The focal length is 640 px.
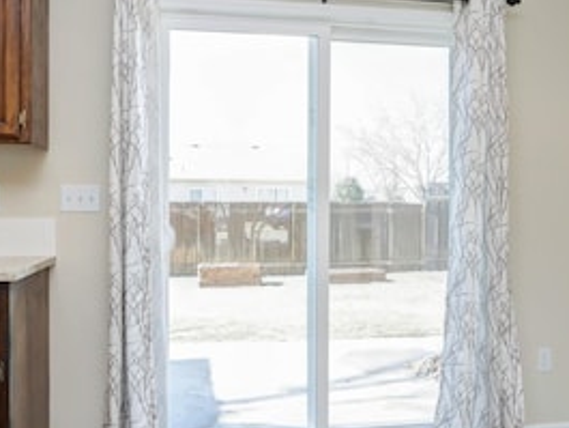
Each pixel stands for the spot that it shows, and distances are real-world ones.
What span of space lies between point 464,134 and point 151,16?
1.57 metres

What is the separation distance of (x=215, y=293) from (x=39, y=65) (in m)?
1.29

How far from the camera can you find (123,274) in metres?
2.86

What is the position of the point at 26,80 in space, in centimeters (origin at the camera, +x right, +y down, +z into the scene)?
(-102, -53, 262)

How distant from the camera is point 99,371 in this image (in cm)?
297

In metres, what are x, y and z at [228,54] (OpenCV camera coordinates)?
(-0.26, -0.77, 3.10)

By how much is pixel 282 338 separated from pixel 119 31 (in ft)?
5.37

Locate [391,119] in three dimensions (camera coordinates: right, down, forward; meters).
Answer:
(0.56, -0.49, 3.27)

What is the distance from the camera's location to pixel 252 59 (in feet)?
10.3

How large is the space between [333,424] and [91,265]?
4.68ft

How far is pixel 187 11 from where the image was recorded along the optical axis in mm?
3010

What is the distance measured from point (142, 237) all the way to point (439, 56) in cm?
175

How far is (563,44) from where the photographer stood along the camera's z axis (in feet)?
10.8

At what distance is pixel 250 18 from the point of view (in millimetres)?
3069

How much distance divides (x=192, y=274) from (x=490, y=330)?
1.50 m

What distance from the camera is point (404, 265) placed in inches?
129

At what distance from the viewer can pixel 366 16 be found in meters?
3.12

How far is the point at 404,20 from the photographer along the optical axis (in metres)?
3.16
